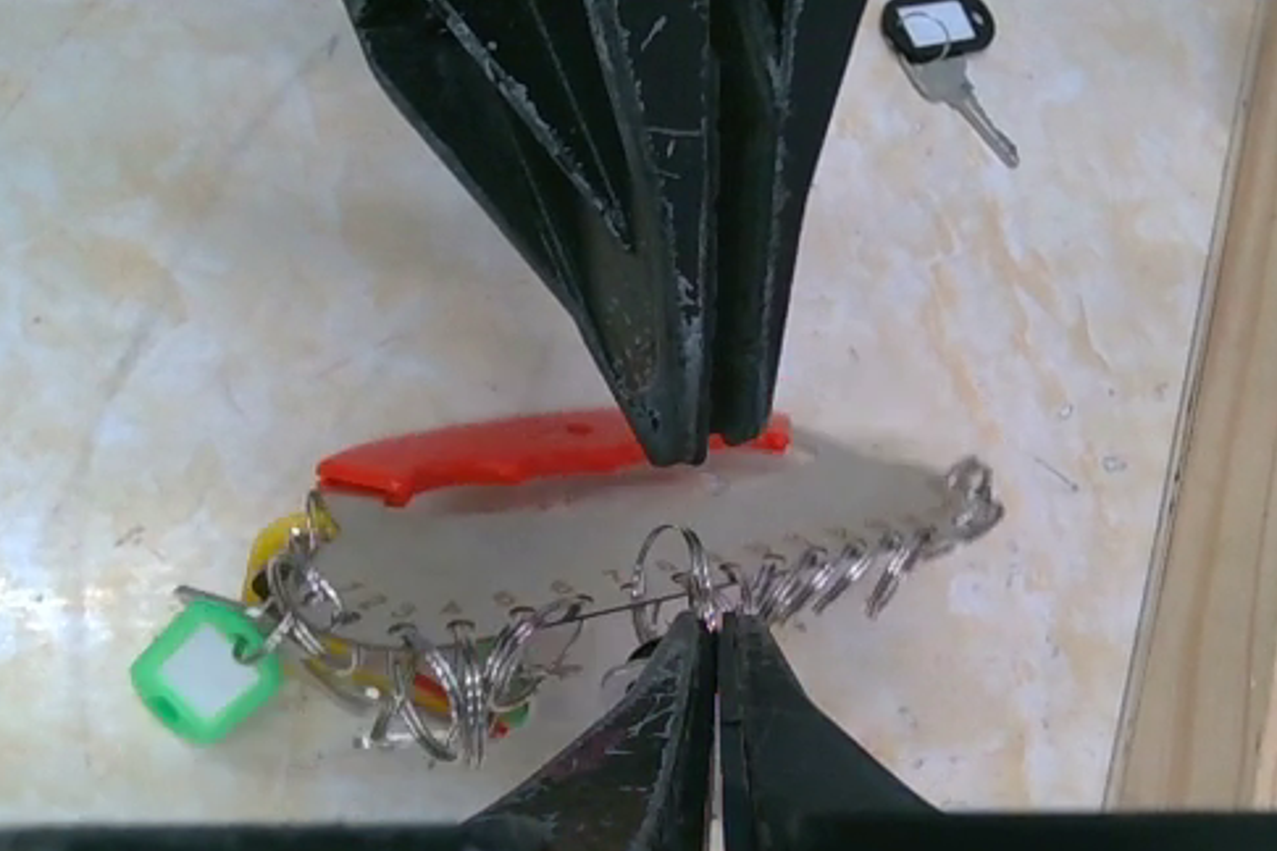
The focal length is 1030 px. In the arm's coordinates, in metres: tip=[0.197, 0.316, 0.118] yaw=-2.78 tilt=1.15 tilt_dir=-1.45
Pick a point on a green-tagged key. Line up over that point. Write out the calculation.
Green-tagged key: pixel (206, 676)
Going straight down, the gripper lands at: (518, 666)
Offset right in the image ≈ -0.066 m
Offset up in the image ≈ -0.004 m
Image right, in the arm's axes = (cos(yaw), sin(yaw)) = (cos(-2.78), sin(-2.78)) = (-0.935, -0.354)
Image up, in the arm's axes = (-sin(yaw), cos(yaw)) = (0.354, -0.935)
Move = offset right * image right + offset up * image up = -0.066 * (-0.935, -0.354) + (-0.004) * (0.354, -0.935) = (0.060, 0.027) m
Target = tip + move = (0.197, 0.316) + (0.060, 0.027) = (0.257, 0.343) m
Distance to move = sqrt(0.060^2 + 0.027^2) = 0.066 m
Lined up before moving (within 0.02 m)? 0.066 >= 0.02, so no
